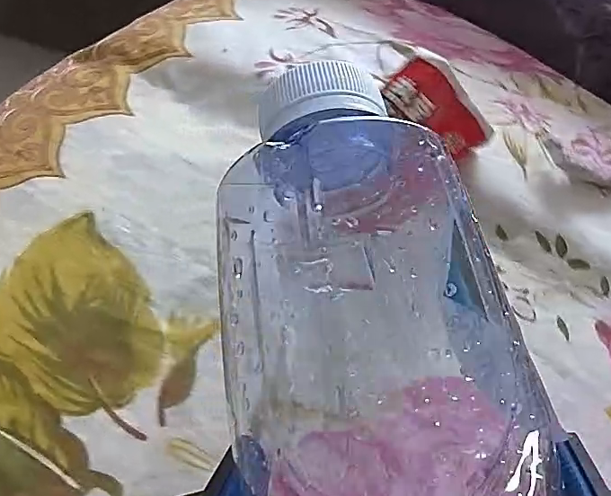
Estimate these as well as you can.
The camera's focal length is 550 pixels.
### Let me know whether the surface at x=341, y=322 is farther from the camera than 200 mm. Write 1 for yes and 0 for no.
0

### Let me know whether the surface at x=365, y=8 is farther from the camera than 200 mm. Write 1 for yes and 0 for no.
1

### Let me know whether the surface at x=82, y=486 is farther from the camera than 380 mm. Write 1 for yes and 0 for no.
0

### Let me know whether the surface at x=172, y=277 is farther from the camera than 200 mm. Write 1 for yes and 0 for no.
1

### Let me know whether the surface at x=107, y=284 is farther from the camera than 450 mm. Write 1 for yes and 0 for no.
0

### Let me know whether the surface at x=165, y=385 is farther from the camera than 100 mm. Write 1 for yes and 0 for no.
1

